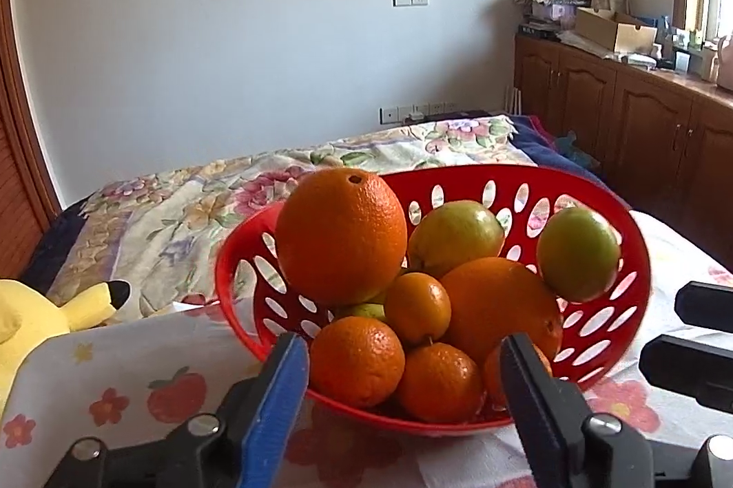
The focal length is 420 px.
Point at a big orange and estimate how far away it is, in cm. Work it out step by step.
Location: (341, 232)
Endpoints: (341, 168), (341, 305)
Span in the image = 305 − 168 = 137 px
Real span ≈ 7.7 cm
Distance = focal length × real span ÷ span in the image = 420 × 7.7 ÷ 137 = 23.6 cm
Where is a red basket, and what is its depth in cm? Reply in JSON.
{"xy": [601, 328], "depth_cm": 21.6}
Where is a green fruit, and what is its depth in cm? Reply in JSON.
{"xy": [579, 247], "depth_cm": 21.7}
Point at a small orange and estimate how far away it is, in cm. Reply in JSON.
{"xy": [441, 387], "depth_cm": 18.8}
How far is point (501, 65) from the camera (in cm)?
211.2
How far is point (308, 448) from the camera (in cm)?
22.4
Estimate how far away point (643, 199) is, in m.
1.490
